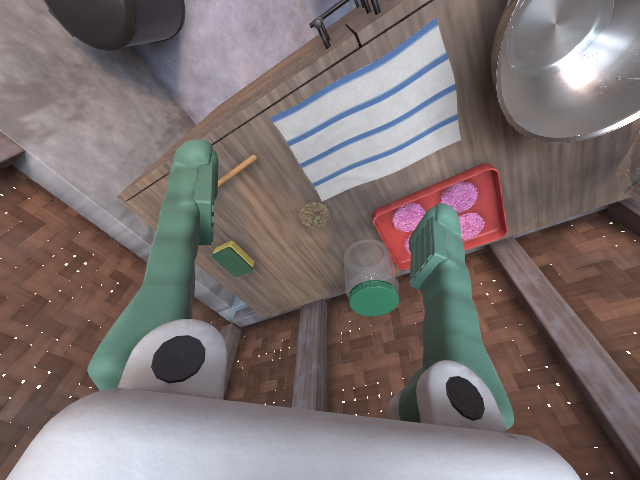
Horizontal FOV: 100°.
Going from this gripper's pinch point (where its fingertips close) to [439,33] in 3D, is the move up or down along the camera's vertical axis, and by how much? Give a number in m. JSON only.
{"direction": "up", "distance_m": 0.290}

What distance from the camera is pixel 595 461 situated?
42.3 cm

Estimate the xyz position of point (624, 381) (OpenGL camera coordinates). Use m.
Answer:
(0.481, -0.224, -0.423)

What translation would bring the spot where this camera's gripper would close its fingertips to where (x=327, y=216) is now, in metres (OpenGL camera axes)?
(0.015, 0.034, -0.489)

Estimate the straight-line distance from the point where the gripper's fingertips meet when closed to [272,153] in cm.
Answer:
43.8

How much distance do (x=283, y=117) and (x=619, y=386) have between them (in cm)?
70.7

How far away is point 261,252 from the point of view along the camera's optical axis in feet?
2.341

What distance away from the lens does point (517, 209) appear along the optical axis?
1.992 ft

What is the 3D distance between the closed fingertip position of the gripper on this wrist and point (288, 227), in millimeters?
528

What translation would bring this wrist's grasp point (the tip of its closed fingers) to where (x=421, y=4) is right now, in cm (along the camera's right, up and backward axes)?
(14.4, 31.8, -25.1)

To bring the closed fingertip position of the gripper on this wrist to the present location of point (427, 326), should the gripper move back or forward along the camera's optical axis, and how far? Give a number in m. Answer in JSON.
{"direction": "back", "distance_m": 0.039}

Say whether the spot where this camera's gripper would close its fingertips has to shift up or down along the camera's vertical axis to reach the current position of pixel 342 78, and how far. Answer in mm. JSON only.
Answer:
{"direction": "up", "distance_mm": 247}

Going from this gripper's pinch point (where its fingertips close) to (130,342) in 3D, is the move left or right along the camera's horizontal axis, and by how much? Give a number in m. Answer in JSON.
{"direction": "left", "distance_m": 0.041}

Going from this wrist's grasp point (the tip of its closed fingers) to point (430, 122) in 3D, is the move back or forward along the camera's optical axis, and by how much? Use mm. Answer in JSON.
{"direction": "forward", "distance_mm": 353}

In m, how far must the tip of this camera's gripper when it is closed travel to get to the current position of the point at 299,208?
0.490

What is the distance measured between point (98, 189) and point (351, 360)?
86.7cm

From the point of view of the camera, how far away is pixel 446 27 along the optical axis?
400mm

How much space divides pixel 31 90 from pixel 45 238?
0.397 m

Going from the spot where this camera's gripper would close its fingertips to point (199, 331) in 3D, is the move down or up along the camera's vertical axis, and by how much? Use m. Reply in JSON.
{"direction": "down", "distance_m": 0.041}

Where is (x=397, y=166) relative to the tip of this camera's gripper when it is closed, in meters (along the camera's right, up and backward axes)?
(0.156, 0.128, -0.410)
